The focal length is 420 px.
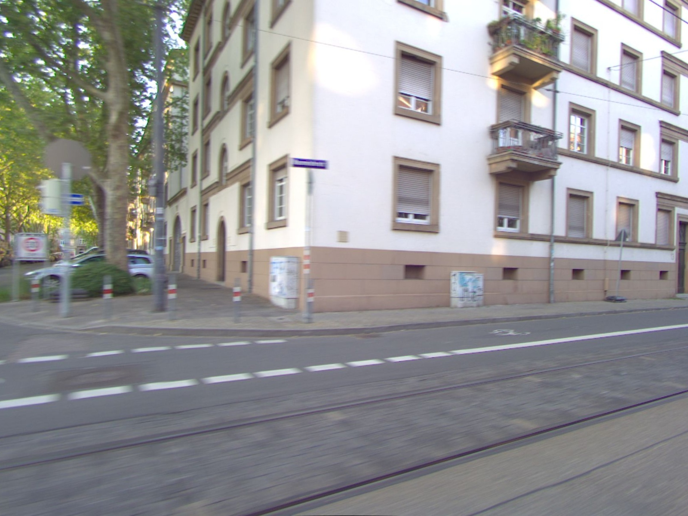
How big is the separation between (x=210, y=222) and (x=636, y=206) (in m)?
19.9

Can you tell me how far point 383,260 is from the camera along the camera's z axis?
12096 mm

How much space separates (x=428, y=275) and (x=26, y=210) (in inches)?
3120

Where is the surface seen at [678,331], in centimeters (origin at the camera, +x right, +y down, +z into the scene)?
(747, 157, 936)

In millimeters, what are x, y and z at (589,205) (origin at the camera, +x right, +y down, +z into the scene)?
(9999, -2058, 17149)

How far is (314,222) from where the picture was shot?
11012 millimetres

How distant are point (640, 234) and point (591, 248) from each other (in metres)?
3.92

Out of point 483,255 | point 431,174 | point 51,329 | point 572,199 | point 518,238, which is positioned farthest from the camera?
point 572,199

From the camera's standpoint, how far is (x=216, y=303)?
1119 cm

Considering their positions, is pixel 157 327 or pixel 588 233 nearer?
pixel 157 327

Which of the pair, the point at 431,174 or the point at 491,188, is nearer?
the point at 431,174

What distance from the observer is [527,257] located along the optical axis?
15245 millimetres

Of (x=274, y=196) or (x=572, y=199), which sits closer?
(x=274, y=196)

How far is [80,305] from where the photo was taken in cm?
1071

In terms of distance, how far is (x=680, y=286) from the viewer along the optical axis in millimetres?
21686

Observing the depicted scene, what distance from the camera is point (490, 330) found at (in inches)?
356

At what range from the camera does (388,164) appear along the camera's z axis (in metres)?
12.2

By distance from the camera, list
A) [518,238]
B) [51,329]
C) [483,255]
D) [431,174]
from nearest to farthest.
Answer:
1. [51,329]
2. [431,174]
3. [483,255]
4. [518,238]

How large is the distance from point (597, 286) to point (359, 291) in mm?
11655

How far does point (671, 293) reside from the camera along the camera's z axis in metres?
20.0

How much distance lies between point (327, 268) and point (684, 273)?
68.2 feet

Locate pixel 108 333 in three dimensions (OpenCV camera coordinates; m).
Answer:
(-4.37, 1.35, 7.89)

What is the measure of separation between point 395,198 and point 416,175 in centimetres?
108
